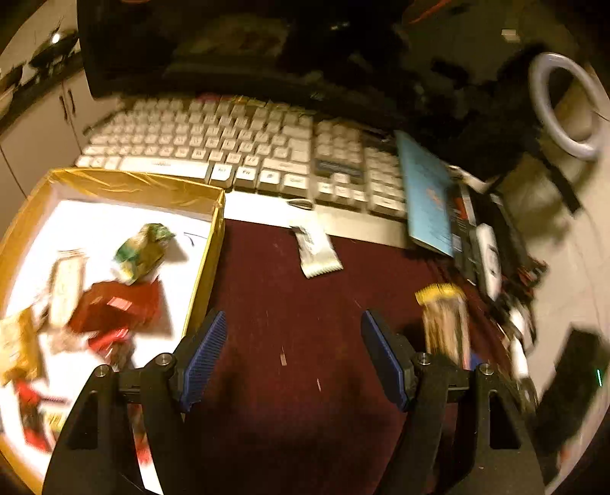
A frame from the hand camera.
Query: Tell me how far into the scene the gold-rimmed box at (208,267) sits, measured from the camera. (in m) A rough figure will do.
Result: 0.15 metres, roughly.
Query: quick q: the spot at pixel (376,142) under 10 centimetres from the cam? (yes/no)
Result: No
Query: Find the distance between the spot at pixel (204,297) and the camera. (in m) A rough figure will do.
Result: 0.15 metres, roughly.
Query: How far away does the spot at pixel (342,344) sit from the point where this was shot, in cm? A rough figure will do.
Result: It's 17 centimetres away.
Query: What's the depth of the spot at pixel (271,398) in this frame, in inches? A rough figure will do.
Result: 5 inches, roughly.
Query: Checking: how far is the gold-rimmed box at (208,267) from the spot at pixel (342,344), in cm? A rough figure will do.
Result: Just about 11 centimetres.
